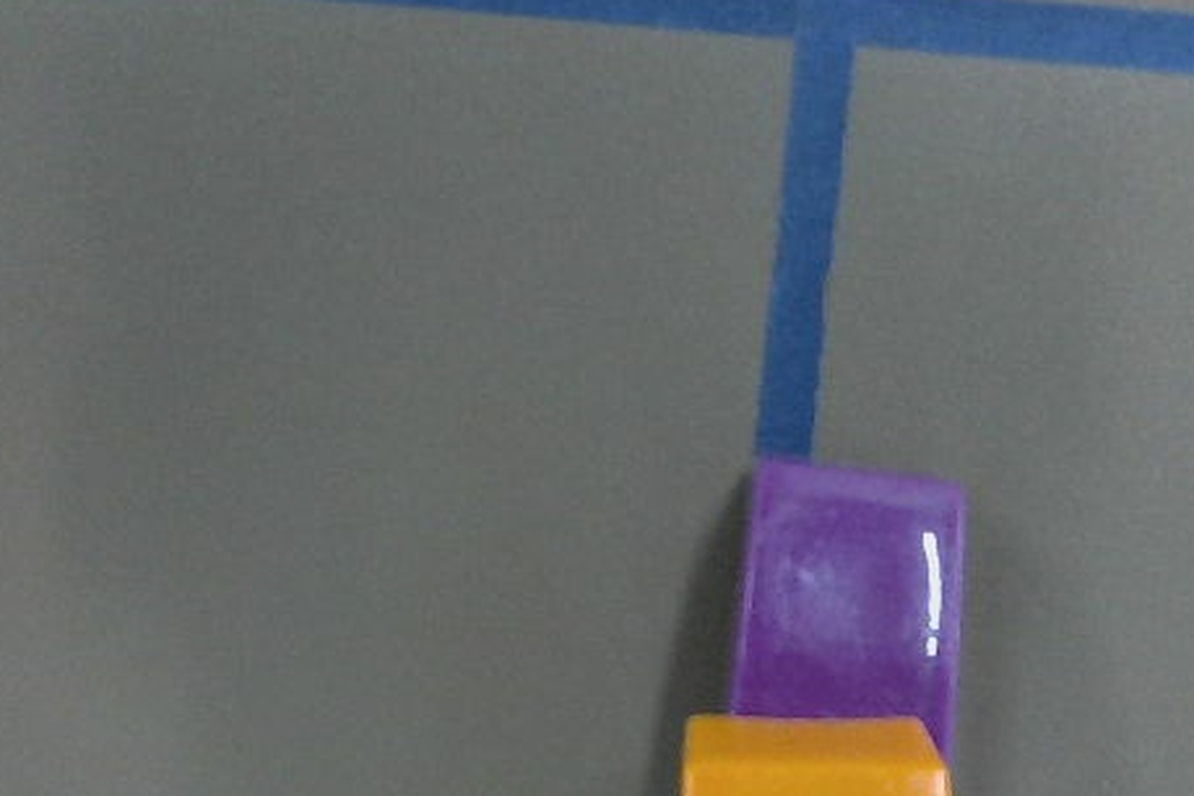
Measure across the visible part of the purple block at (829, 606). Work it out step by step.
Real span ≈ 3.2 cm
Edges: (742, 597), (959, 621)
Span in pixels = sqrt((959 - 742)^2 + (621 - 597)^2) = 218 px
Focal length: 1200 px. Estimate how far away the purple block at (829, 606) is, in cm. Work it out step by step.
Distance = focal length * real span / span in pixels = 1200 * 3.2 / 218 = 17.6 cm
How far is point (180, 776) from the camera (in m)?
0.20
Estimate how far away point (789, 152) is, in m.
0.20
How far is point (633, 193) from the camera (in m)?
0.20
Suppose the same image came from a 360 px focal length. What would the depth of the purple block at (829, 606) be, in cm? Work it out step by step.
Distance = focal length * real span / span in pixels = 360 * 3.2 / 218 = 5.3 cm
